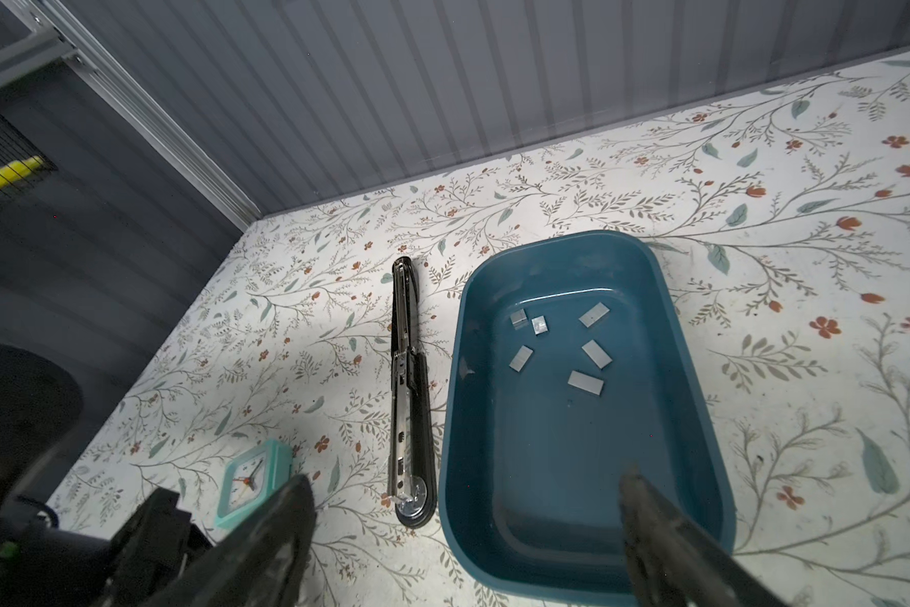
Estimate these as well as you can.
(1) Say the teal clock is blown leftward. Does it drift toward the middle or the edge of the image?
Solution: the edge
(2) If a card slides sideways across the lens and the teal clock is still visible after the long black stapler is hidden, which side did the card come from, right or left?
Solution: right
